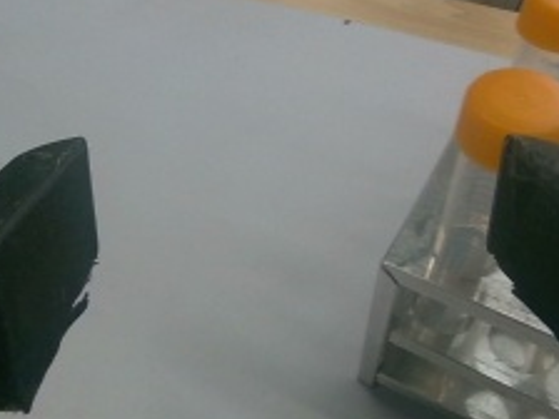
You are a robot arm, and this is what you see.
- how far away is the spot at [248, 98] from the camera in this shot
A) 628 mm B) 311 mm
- B
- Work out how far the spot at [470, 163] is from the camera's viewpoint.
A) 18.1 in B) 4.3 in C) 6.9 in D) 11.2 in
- B
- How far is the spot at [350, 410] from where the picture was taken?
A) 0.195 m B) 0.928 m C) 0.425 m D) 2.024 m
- A
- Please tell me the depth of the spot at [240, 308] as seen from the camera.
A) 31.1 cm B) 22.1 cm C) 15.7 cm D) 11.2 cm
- B
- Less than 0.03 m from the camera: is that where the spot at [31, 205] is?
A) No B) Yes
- A
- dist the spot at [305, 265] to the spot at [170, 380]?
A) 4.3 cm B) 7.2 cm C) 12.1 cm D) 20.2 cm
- B
